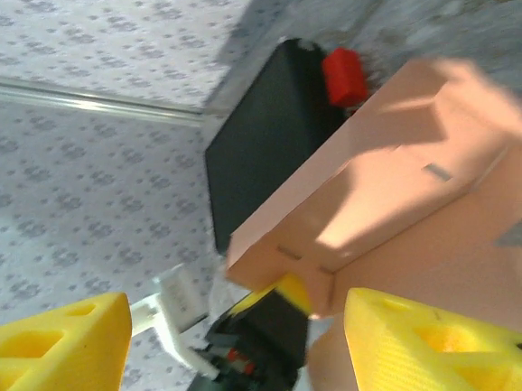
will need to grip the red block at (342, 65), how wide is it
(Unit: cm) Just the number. 4.2
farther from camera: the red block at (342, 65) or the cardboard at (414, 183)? red block
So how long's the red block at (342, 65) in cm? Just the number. 6.7
